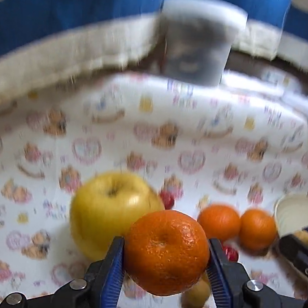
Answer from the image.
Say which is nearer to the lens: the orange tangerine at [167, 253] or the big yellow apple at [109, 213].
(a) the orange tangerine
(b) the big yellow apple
(a) the orange tangerine

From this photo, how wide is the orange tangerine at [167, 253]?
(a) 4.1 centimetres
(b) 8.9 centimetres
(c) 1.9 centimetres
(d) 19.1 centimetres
(a) 4.1 centimetres

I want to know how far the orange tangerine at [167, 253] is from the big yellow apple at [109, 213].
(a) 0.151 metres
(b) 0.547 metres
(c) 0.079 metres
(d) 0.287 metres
(c) 0.079 metres

